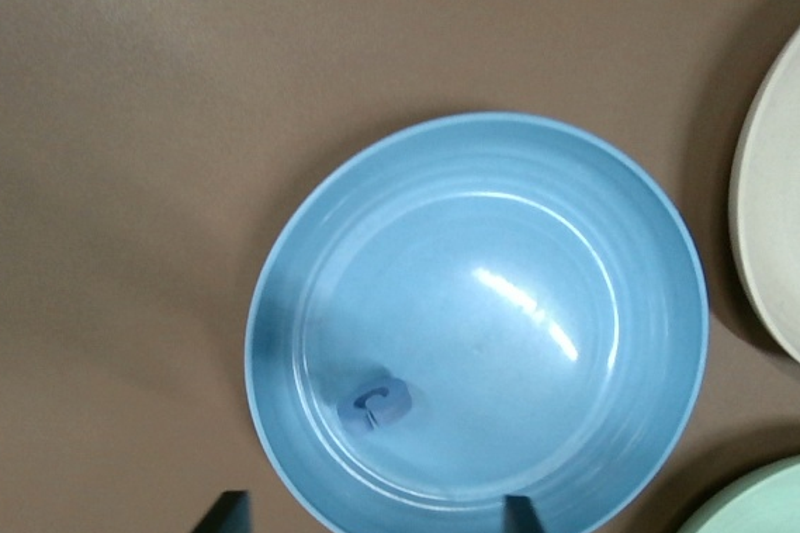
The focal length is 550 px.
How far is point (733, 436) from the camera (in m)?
0.285
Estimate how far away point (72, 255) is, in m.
0.219
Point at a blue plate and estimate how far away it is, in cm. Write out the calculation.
Location: (480, 317)
Endpoints: (250, 408), (701, 271)
Size in the image = √((701 − 250)² + (408 − 271)²) = 471 px
True size ≈ 19.6 cm
Depth = focal length × true size ÷ size in the image = 550 × 19.6 ÷ 471 = 22.9 cm
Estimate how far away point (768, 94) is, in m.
0.223
